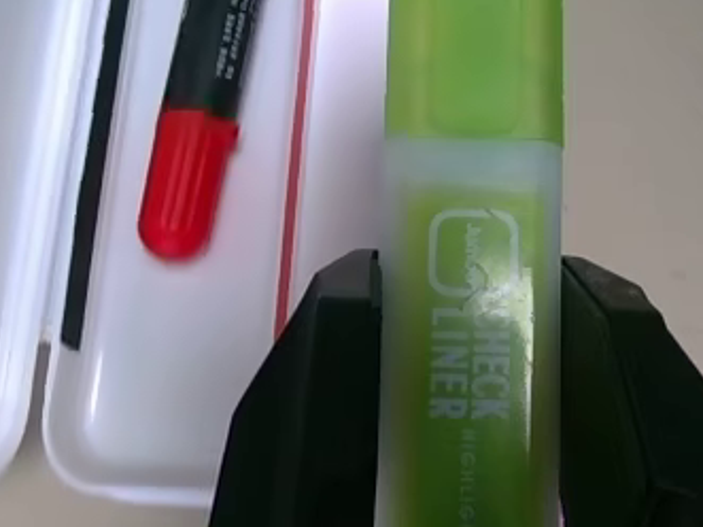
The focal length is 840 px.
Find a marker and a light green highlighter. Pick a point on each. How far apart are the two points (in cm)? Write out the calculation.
Marker: at (198, 122), depth ~ 18.9 cm
Light green highlighter: at (466, 504), depth ~ 10.3 cm
Offset across the image ~ 8.1 cm
Depth offset = 18.9 - 10.3 = 8.6 cm
Distance = sqrt(offset across the image**2 + depth offset**2) = sqrt(8.1**2 + 8.6**2) = 11.8 cm
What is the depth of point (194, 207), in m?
0.188
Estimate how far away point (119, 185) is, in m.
0.195
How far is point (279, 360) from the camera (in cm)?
9.5
